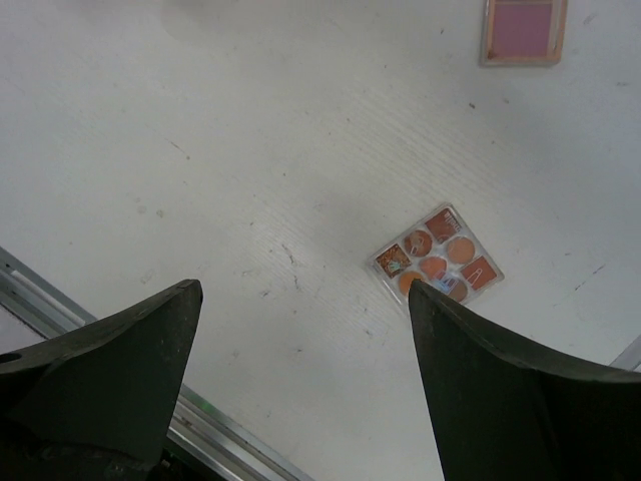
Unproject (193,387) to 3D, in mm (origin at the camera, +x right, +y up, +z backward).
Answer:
(-104, -115, -320)

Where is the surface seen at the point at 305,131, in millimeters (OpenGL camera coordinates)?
(-10, 80, -274)

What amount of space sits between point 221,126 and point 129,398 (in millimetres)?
223

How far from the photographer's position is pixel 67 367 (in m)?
0.071

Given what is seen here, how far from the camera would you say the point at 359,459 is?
313 millimetres

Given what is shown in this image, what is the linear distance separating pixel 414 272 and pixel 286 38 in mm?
183

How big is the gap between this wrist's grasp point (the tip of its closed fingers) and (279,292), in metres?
0.150

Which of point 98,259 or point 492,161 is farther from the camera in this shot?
point 98,259

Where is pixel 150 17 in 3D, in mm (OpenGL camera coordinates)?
(-119, 161, -272)

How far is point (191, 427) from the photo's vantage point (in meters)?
0.322

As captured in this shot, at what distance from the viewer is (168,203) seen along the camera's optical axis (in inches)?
11.60

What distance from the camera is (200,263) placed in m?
0.300

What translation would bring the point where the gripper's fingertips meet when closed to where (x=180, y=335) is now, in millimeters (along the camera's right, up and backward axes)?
(-40, -13, 20)

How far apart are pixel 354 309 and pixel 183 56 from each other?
8.59 inches

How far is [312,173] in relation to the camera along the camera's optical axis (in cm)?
27.8

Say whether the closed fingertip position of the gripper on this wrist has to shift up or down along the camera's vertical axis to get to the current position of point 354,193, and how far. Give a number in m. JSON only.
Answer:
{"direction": "up", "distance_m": 0.054}

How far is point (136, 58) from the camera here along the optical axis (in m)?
0.278

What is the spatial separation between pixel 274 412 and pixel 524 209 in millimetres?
241

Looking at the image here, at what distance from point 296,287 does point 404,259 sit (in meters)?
0.081

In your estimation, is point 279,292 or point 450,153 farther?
point 279,292

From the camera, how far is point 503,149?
261mm

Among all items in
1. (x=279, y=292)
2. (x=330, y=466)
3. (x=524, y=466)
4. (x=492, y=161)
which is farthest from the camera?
(x=330, y=466)

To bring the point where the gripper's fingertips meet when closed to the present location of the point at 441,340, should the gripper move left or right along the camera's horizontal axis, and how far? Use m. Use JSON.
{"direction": "right", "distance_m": 0.041}

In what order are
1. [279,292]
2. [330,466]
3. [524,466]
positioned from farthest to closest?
[330,466]
[279,292]
[524,466]

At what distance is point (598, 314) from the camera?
0.272 meters

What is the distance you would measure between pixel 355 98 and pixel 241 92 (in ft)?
0.261

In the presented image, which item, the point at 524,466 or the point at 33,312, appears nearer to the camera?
the point at 524,466
